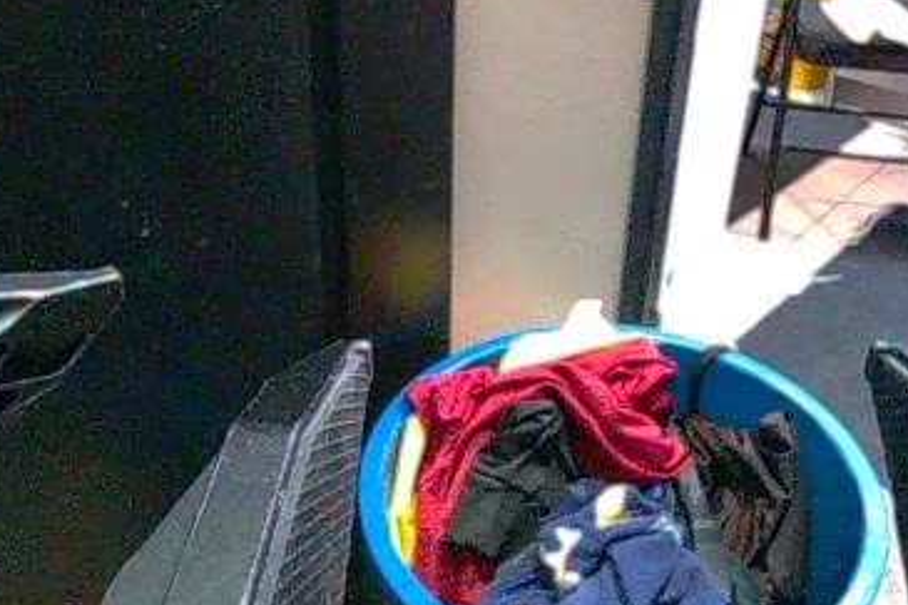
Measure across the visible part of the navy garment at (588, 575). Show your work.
Physical size ≈ 12.9 cm
Opposite edges: (511, 562), (724, 600)
Size in the image = √((724 - 511)² + (600 - 562)²) = 216 px
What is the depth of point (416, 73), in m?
0.600
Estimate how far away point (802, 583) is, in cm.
65.1
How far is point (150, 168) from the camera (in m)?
0.443
